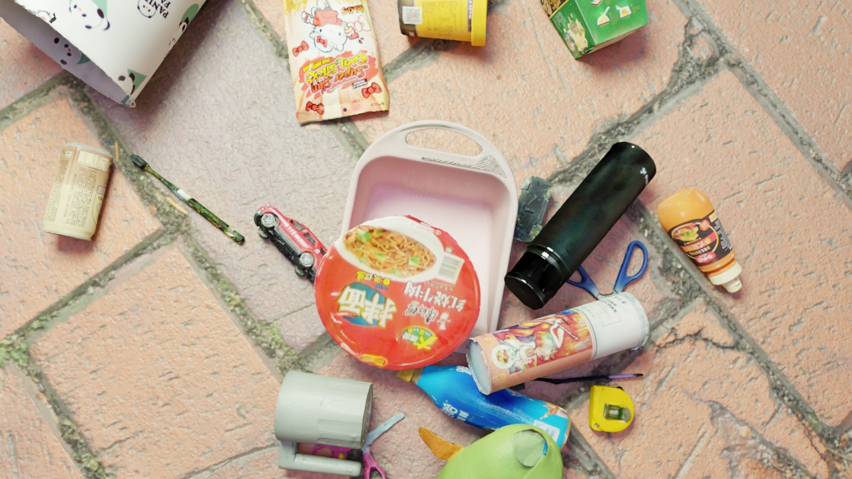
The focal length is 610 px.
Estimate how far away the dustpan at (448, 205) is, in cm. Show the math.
Edge pixels: (472, 129), (472, 336)
Real size across the view ≈ 25.3 cm
Size in the image = 336 - 129 = 207 px
Distance from the camera = focal length × real size / size in the image = 610 × 25.3 / 207 = 74.6 cm
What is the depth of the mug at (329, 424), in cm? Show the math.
Edge pixels: (323, 375), (323, 473)
Real size across the view ≈ 11.9 cm
Size in the image = 473 - 375 = 98 px
Distance from the camera = focal length × real size / size in the image = 610 × 11.9 / 98 = 74.1 cm
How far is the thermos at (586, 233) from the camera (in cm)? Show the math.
Edge pixels: (642, 149), (517, 299)
Real size across the view ≈ 25.0 cm
Size in the image = √((642 - 517)² + (299 - 149)²) = 195 px
Distance from the camera = focal length × real size / size in the image = 610 × 25.0 / 195 = 78.2 cm
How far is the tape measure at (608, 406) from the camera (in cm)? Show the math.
Edge pixels: (611, 386), (611, 432)
Real size across the view ≈ 6.0 cm
Size in the image = 432 - 386 = 46 px
Distance from the camera = focal length × real size / size in the image = 610 × 6.0 / 46 = 79.6 cm
